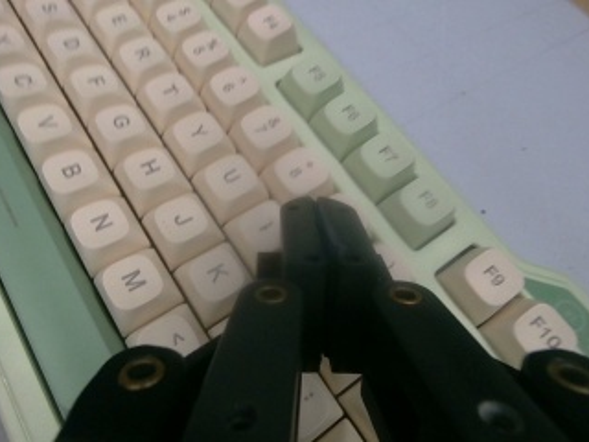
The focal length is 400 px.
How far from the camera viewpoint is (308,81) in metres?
0.14

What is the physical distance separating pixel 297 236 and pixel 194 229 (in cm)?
3.7

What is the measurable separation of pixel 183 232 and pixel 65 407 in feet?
0.16

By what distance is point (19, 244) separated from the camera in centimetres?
9.9

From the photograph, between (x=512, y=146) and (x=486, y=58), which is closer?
(x=512, y=146)

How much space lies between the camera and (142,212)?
112 mm

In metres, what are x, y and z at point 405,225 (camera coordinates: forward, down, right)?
(0.123, 0.001, 0.034)

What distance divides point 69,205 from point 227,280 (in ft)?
0.16

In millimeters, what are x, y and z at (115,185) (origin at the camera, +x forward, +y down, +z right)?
(115, -11, -53)

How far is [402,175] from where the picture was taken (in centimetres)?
12.5

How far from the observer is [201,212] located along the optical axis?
11.2 cm

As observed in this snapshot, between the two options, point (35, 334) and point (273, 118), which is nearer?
point (35, 334)

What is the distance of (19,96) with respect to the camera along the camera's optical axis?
117 mm

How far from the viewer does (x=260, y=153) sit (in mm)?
124

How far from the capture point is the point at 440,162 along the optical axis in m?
0.19

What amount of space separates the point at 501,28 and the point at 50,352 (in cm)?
28.7

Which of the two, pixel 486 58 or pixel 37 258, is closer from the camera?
pixel 37 258

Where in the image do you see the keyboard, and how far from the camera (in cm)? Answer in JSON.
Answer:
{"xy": [120, 166], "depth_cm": 11.5}
